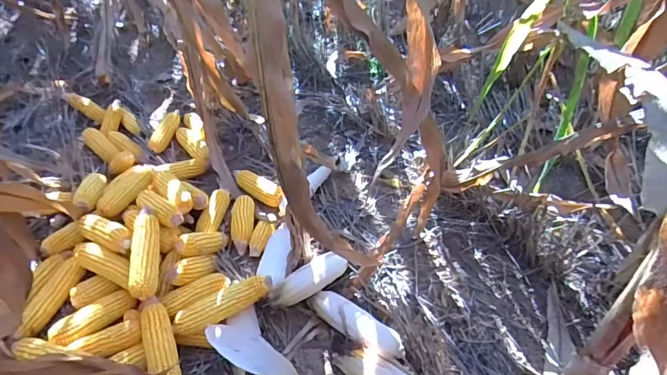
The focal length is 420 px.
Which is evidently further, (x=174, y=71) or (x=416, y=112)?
(x=174, y=71)

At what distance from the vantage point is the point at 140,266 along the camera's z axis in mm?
852

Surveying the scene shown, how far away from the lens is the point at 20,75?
1551mm

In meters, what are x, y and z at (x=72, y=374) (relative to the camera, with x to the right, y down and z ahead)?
(-0.393, 0.281, 0.638)

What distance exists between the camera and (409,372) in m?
0.80

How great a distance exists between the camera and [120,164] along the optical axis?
1.18 m

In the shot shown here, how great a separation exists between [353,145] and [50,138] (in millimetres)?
934

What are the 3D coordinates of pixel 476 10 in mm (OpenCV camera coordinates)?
(637, -788, 1851)

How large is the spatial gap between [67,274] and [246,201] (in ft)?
1.38

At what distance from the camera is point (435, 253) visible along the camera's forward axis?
1001mm

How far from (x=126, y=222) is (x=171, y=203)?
0.359 ft

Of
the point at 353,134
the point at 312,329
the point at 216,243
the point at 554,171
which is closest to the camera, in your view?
the point at 312,329

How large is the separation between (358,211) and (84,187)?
0.70 meters

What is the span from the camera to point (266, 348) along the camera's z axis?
0.81 m

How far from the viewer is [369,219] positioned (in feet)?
3.48

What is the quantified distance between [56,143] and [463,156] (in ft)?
3.90

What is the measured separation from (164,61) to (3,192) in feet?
3.59

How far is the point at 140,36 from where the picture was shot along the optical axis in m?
1.81

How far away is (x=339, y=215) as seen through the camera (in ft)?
3.43

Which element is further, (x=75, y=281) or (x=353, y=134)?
(x=353, y=134)

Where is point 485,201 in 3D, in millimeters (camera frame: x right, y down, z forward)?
(395, 36, 1087)

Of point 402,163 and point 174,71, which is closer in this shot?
point 402,163

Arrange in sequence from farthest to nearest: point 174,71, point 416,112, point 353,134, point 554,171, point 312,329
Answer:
point 174,71, point 353,134, point 554,171, point 312,329, point 416,112
